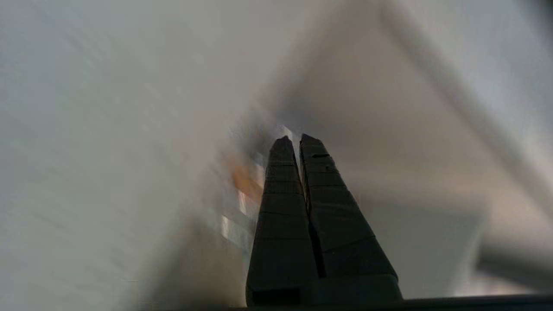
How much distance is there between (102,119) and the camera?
0.520 ft

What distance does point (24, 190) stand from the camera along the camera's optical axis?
5.91 inches

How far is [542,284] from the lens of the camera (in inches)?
23.12

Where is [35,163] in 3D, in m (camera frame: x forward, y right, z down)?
(0.150, -0.130, 0.003)

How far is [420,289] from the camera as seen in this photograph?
381mm

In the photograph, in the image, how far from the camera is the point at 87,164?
0.158m

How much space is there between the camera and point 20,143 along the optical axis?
0.147 m

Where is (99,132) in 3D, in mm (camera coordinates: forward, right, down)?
(159, -101, -15)

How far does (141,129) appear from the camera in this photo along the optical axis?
166 mm

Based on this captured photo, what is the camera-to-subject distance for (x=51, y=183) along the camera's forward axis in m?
0.154

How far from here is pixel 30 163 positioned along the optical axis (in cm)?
15.0
